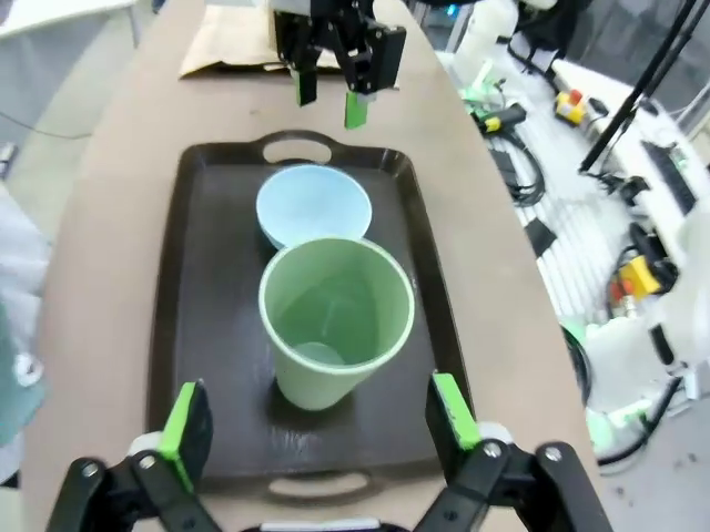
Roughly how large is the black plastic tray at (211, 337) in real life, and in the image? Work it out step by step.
Physical span ≈ 28.5 cm
Opposite edges: (156, 312), (445, 292)
Apparent span = √((445 − 156)² + (312 − 292)²) = 290 px
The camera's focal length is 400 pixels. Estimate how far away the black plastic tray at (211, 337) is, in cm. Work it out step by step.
Depth = focal length × physical span ÷ apparent span = 400 × 28.5 ÷ 290 = 39.3 cm
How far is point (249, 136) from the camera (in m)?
0.51
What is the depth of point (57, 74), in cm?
180.3
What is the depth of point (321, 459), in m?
0.32
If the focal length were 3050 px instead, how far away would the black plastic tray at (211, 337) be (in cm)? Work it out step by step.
Depth = focal length × physical span ÷ apparent span = 3050 × 28.5 ÷ 290 = 299.7 cm
